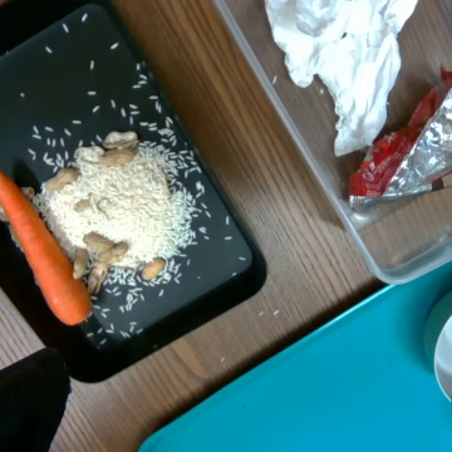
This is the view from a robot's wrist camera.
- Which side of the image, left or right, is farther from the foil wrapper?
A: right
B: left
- B
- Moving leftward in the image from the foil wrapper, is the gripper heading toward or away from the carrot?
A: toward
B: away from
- A
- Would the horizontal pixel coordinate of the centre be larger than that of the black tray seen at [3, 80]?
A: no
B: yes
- B
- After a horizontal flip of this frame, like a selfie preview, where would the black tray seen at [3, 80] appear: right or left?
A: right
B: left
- A
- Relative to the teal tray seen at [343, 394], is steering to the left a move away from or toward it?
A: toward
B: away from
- B
